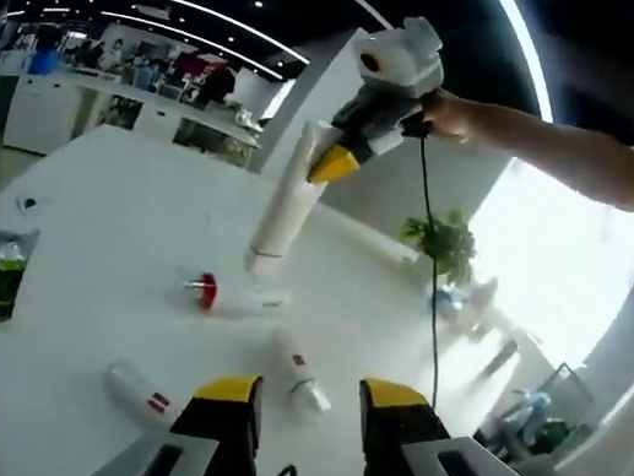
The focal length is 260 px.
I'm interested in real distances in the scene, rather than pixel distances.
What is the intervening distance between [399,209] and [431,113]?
2654mm

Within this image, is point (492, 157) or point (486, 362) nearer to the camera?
point (486, 362)

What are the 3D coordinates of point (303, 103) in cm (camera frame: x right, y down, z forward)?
(-13.3, -139.0, 242.6)

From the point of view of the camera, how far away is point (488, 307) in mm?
770

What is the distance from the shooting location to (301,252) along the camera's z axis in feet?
2.091

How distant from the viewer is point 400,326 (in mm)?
580

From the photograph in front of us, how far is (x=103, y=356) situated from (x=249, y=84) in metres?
6.605

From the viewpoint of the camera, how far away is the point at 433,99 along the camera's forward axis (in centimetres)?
21.7

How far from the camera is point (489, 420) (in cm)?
83.1

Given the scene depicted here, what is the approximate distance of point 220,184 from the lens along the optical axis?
0.746 metres

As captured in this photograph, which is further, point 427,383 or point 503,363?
point 503,363

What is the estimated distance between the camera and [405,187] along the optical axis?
276.1cm

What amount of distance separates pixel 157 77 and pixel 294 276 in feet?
13.829

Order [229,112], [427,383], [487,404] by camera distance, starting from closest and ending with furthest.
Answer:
[427,383] → [487,404] → [229,112]

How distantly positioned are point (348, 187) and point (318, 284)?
115.53 inches

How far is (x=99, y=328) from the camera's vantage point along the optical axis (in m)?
0.183

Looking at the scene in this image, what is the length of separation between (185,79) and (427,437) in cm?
509.2

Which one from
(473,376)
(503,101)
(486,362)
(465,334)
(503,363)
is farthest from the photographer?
(503,101)

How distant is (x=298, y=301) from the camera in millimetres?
441

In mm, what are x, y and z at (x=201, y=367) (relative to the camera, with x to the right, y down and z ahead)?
(-121, 132, 227)

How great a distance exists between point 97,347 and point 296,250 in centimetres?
49.5

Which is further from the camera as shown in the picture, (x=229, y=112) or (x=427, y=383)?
(x=229, y=112)

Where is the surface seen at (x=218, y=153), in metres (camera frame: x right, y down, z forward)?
(-1.243, -1.096, 3.047)
